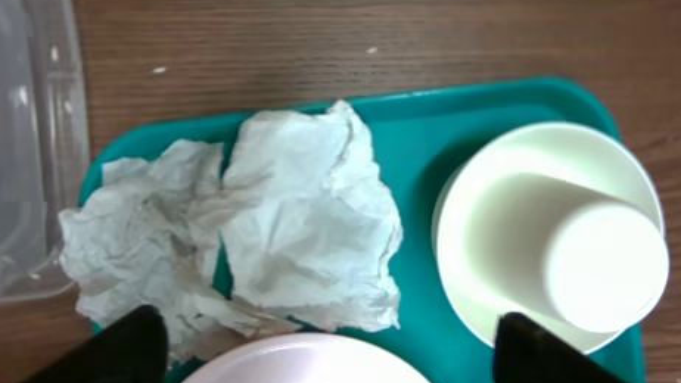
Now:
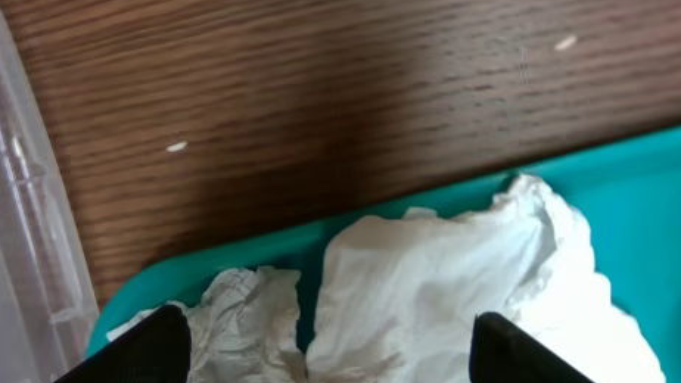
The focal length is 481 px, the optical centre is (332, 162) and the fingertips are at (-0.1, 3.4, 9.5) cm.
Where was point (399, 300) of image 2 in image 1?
[276, 152]
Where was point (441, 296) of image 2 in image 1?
[297, 156]
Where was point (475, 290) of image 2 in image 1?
[313, 153]
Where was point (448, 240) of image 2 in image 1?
[303, 125]
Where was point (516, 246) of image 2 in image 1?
[334, 134]
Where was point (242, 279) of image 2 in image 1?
[187, 147]
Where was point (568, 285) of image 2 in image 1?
[359, 165]
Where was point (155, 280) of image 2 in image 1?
[136, 138]
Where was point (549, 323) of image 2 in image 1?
[348, 183]
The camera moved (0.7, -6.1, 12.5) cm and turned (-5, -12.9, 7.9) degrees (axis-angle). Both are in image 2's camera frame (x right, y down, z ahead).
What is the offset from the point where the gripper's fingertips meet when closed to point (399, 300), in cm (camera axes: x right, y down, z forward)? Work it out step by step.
Same point in image 1: (276, 152)
Lens distortion: small
With the camera's turn undone = (276, 152) rotated by (5, 12.9, -7.9) degrees = (381, 110)
Disparity in y = 110 − 300 = -190 px
Pixels from centre = 110 − 162 = -52 px
Depth = (focal length × move down − pixels from centre × move ahead) ÷ disparity = (481 × (-6.1) − (-52) × 12.5) ÷ (-190) = (-2934.1 − (-650)) ÷ (-190) = -2284.1 ÷ (-190) = 12.0 cm
Right of the camera = (x − centre x) × depth ÷ focal length = (399 − 332) × 12.0 ÷ 481 = 1.7 cm
Down from the camera = (y − centre y) × depth ÷ focal length = (300 − 162) × 12.0 ÷ 481 = 3.4 cm
Offset = (right, down, depth) − fingertips = (1.7, 3.4, 12.0) − (-0.1, 3.4, 9.5) = (1.8, 0.0, 2.5) cm
Is that point where the fingertips would close? no
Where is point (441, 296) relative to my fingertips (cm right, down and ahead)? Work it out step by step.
Same point in image 1: (297, 156)
Lens distortion: small
With the camera's turn undone = (297, 156) rotated by (5, 12.9, -7.9) degrees = (402, 111)
Disparity in y = 111 − 296 = -185 px
Pixels from centre = 111 − 162 = -51 px
Depth = (focal length × move down − pixels from centre × move ahead) ÷ disparity = (481 × (-6.1) − (-51) × 12.5) ÷ (-185) = (-2934.1 − (-637.5)) ÷ (-185) = -2296.6 ÷ (-185) = 12.4 cm
Right of the camera = (x − centre x) × depth ÷ focal length = (441 − 332) × 12.4 ÷ 481 = 2.8 cm
Down from the camera = (y − centre y) × depth ÷ focal length = (296 − 162) × 12.4 ÷ 481 = 3.5 cm
Offset = (right, down, depth) − fingertips = (2.8, 3.5, 12.4) − (-0.1, 3.4, 9.5) = (2.9, 0.1, 2.9) cm
Is that point where the fingertips would close? no
